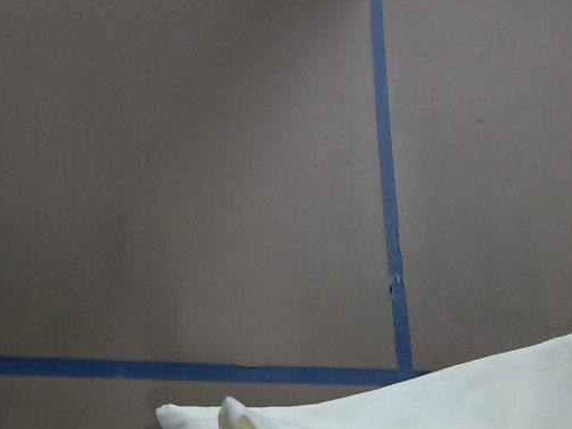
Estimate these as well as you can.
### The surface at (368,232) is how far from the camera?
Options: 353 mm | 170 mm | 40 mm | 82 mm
353 mm

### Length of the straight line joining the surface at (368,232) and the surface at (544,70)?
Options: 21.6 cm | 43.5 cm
21.6 cm

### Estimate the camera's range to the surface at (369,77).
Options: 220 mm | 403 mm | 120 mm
403 mm

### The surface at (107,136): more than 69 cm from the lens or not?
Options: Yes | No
No

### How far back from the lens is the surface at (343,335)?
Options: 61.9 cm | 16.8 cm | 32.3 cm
32.3 cm

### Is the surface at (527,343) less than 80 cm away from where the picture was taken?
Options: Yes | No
Yes

